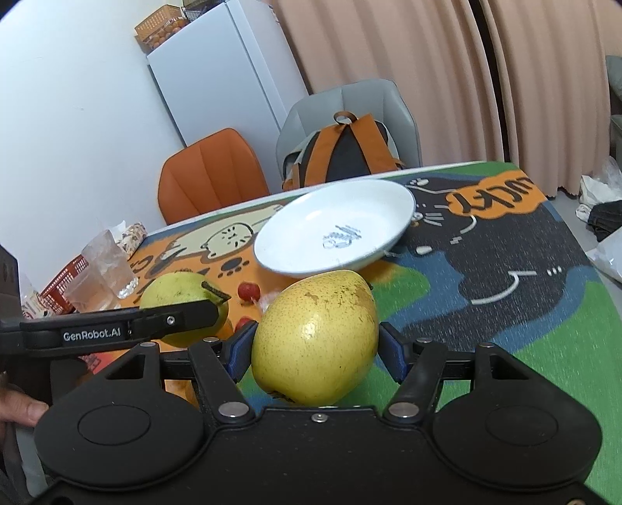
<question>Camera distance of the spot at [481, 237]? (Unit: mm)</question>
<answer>291 mm, roughly.</answer>
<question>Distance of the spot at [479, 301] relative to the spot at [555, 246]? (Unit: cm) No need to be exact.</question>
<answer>Just about 12 cm.</answer>
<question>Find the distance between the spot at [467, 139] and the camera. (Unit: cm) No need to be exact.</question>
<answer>Around 136 cm.</answer>
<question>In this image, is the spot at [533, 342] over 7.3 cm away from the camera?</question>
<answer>yep</answer>
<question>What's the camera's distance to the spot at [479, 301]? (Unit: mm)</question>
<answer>About 229 mm from the camera.</answer>
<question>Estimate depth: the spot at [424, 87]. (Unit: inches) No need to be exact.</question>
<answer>49 in, roughly.</answer>
